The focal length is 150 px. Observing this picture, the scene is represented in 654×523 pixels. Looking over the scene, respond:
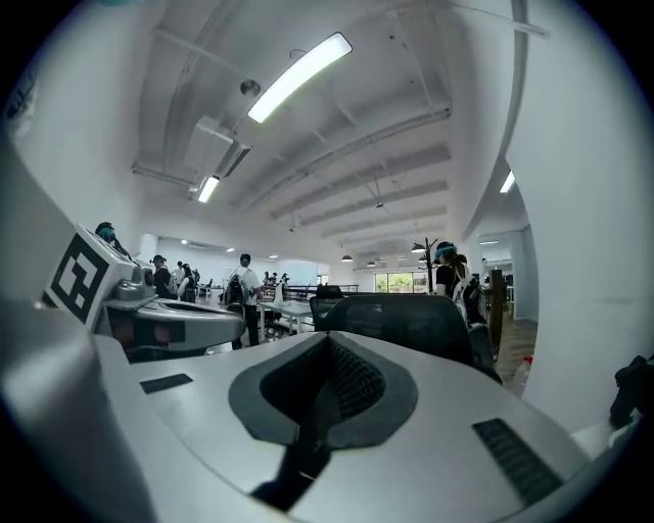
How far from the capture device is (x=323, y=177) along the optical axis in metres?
3.437

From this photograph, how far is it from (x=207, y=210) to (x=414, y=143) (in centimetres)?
532.0

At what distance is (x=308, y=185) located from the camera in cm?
375.8

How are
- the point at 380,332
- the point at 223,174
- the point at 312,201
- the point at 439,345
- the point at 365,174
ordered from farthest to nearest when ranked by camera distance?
the point at 312,201
the point at 365,174
the point at 223,174
the point at 380,332
the point at 439,345

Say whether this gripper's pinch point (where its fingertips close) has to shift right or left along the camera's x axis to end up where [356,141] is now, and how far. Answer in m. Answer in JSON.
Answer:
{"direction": "right", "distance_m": 0.465}

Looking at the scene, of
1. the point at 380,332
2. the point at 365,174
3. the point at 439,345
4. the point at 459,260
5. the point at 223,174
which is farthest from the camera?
the point at 365,174

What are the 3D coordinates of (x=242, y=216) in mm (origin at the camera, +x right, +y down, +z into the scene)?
(-2707, -1285, 4535)

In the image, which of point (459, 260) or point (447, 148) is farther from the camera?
point (447, 148)

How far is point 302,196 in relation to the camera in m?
4.319

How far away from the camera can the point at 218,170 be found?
200.0 centimetres

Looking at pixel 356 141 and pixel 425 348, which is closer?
pixel 425 348

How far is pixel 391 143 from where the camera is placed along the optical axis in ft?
7.638

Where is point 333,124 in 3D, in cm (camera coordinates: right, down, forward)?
(9.4, -202.3, 195.9)

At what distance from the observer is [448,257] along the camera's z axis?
125.9 cm

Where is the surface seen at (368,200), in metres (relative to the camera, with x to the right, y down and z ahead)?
(1.237, -1.681, 4.477)

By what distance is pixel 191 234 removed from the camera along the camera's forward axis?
3484 millimetres

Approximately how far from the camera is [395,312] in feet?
1.078

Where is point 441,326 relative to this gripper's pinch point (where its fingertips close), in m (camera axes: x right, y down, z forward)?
(0.232, 0.085, 0.143)

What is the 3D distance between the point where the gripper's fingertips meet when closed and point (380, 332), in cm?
28.6

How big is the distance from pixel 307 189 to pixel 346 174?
3.854ft

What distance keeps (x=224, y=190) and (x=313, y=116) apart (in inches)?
119.62

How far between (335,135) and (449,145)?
6.811 ft

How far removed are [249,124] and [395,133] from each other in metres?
2.217

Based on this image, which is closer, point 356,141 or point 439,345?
point 439,345

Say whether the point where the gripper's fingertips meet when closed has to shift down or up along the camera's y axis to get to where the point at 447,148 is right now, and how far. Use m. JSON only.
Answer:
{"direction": "up", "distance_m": 2.106}

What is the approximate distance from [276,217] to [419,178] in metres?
4.459

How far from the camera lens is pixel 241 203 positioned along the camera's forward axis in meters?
4.150
